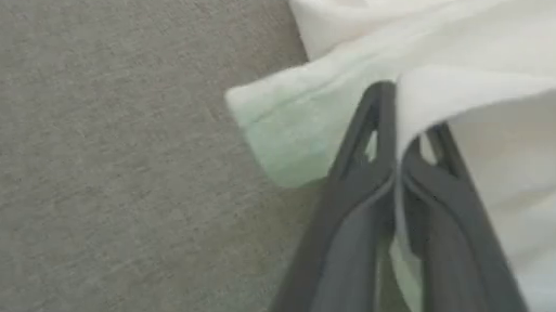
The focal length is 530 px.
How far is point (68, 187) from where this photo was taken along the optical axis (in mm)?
186

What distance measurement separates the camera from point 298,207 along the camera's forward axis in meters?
0.180

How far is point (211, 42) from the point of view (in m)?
0.220

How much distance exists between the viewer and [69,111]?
0.664 feet

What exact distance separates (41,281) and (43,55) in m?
0.091

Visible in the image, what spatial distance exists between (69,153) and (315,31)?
0.093 meters

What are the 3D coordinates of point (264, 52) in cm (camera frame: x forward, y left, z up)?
(21.7, 0.6, 4.2)

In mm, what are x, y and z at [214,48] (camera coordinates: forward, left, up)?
(218, 26, 44)

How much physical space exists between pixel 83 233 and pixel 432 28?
121mm

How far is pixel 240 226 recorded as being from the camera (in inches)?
6.99

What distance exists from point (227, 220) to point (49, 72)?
0.307ft

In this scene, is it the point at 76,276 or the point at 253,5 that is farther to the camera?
the point at 253,5

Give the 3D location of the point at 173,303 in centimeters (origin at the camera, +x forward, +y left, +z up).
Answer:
(16.6, 2.8, -4.1)

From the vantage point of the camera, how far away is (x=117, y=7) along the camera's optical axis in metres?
0.233

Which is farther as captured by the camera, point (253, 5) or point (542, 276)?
point (253, 5)

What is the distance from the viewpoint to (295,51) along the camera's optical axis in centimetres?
21.6

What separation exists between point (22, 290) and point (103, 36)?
101 millimetres

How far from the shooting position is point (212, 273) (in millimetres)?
170

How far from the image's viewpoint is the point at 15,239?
178 millimetres

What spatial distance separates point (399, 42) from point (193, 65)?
101 mm
